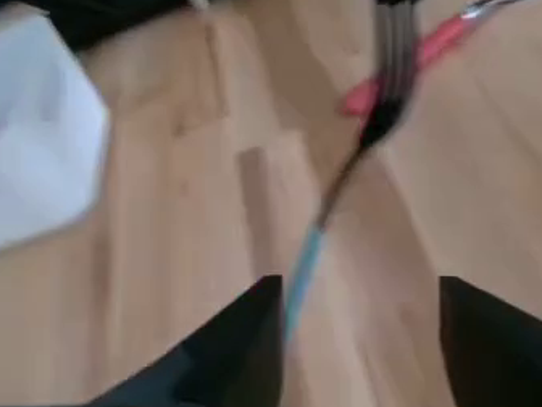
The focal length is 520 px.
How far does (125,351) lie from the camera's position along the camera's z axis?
0.28 m

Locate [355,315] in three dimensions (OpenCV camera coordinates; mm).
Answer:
(40, 52, 242)

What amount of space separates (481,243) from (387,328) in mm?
60

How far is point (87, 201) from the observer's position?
0.37 m

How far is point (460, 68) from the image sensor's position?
31.0 cm

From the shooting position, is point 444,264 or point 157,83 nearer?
point 444,264

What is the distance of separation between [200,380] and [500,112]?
0.26 m

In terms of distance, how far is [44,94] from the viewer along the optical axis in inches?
13.49

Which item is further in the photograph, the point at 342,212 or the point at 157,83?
the point at 157,83

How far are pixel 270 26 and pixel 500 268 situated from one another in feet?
0.91

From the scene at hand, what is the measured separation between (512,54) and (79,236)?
0.29m

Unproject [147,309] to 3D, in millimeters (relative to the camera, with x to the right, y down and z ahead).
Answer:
(-67, 58, 294)

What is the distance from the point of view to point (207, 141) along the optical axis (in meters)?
0.36

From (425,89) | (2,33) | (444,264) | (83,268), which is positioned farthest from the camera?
(2,33)

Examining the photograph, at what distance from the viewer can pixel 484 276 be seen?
227 mm

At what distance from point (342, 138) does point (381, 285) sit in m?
0.10

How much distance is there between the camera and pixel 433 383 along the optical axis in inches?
8.25

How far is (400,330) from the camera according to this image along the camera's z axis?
0.23m

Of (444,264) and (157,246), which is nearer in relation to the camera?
(444,264)

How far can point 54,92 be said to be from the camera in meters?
0.36

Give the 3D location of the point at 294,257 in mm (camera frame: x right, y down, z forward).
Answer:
(13, 28, 275)

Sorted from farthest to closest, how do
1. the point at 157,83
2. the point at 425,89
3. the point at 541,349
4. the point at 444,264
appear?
the point at 157,83 → the point at 425,89 → the point at 444,264 → the point at 541,349

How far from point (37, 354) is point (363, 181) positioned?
0.682ft
